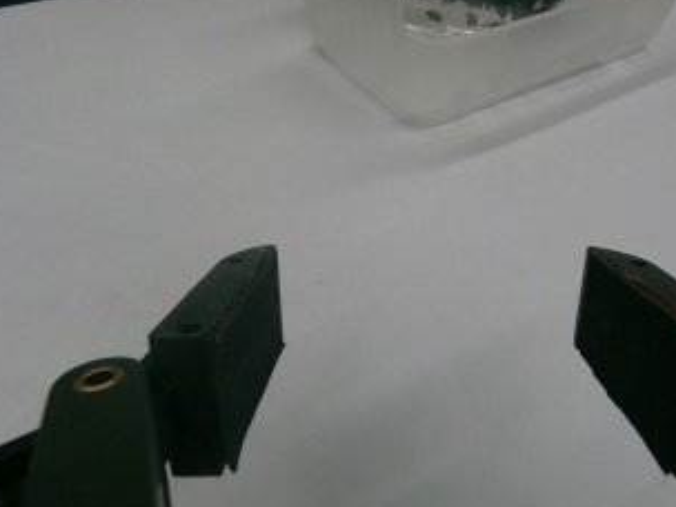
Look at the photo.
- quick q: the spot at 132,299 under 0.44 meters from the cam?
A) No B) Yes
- B
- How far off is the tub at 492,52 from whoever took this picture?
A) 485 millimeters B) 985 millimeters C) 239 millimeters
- C
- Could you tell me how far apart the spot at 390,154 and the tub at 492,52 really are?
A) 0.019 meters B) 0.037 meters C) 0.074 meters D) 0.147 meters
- C
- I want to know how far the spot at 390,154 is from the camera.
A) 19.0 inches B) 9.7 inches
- B
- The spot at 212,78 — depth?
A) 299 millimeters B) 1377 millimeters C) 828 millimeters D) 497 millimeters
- A
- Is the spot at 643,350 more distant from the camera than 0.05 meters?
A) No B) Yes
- B
